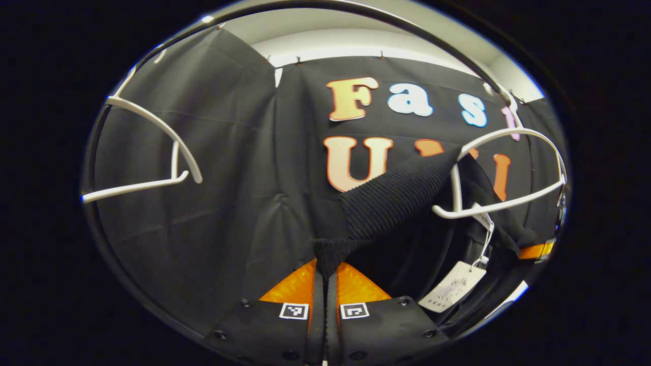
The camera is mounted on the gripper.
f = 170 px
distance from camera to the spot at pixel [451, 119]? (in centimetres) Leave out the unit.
59.5
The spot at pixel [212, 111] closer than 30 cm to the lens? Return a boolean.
false
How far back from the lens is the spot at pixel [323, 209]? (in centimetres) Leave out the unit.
86.3
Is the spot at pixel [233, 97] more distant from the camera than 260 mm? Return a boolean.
true
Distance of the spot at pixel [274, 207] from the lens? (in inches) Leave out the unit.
31.7
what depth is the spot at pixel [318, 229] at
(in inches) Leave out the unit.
34.8
